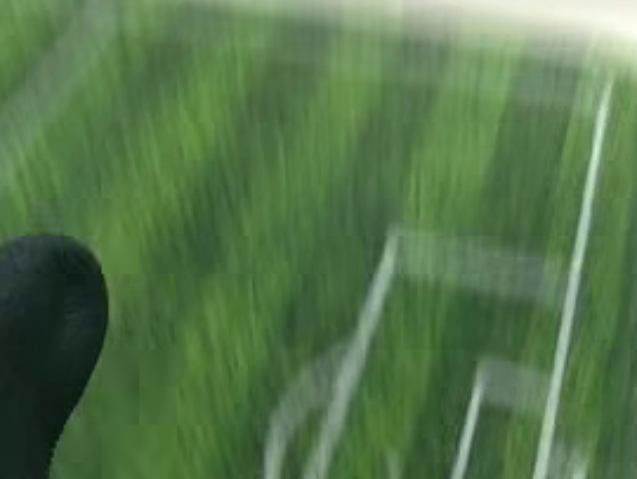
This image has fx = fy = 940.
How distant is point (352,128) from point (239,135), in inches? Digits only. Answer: 0.9
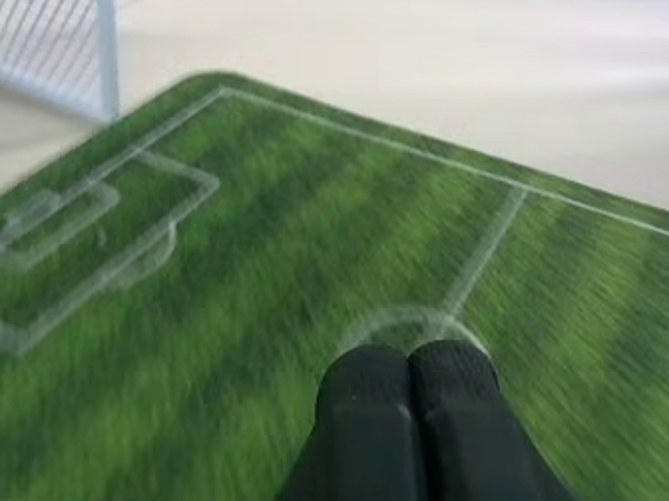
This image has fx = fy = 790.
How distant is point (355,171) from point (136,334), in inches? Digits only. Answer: 3.5
